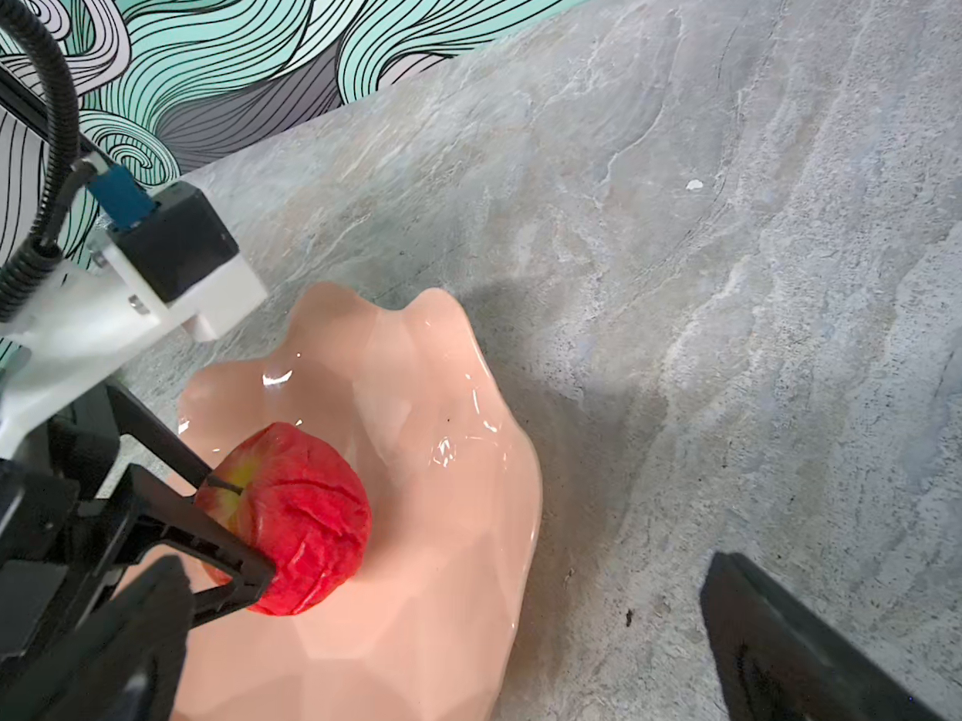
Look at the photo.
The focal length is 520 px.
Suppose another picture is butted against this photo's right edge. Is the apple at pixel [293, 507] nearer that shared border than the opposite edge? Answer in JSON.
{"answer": "no"}
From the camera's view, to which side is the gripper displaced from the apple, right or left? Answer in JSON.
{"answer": "right"}
